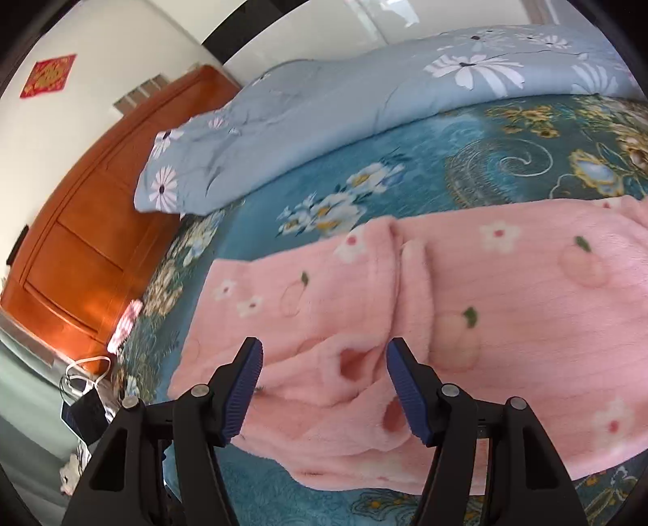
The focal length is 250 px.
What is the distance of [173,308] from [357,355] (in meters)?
0.53

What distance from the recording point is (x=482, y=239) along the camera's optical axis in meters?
0.18

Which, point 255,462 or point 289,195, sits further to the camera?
point 289,195

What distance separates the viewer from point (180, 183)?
0.70 m

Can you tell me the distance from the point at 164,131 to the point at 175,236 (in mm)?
619

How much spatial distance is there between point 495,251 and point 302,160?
0.42 metres

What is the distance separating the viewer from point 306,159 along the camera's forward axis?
473 mm

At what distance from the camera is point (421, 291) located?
0.576ft

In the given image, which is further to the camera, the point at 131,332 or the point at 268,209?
the point at 131,332

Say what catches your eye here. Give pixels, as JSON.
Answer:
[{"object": "red wall decoration", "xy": [48, 76]}, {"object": "wooden headboard", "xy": [84, 230]}]

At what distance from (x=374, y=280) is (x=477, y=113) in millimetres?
376

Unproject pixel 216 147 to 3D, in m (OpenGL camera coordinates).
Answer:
(-0.400, 0.491, -0.776)

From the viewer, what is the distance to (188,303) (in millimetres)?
482

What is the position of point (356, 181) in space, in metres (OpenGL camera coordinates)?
(0.052, 0.153, -0.369)

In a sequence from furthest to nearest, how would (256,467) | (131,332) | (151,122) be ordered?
(151,122) > (131,332) > (256,467)

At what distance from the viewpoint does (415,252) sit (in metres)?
0.19

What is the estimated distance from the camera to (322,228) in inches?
13.68

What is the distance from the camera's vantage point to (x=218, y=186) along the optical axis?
0.65 metres
